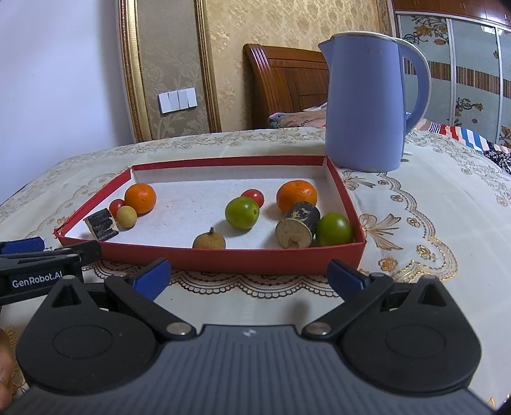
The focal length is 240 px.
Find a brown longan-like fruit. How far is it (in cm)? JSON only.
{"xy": [209, 240], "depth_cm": 20.0}
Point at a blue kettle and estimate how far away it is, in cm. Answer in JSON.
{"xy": [364, 105], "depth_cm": 32.0}
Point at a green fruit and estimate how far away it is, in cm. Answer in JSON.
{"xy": [242, 213], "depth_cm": 23.4}
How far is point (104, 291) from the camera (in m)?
0.075
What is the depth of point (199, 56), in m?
0.938
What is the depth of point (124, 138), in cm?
95.2
